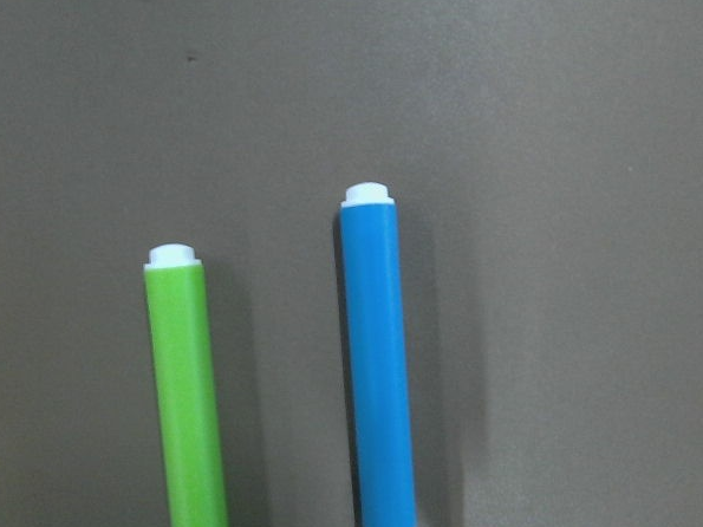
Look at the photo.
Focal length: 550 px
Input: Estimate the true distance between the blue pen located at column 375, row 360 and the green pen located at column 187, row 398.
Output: 2.1 inches
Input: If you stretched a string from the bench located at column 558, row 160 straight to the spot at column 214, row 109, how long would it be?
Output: 4.2 inches
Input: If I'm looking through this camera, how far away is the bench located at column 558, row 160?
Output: 6.6 inches
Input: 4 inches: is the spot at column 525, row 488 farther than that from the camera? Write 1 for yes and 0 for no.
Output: 1
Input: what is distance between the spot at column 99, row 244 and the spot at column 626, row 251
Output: 6.3 inches
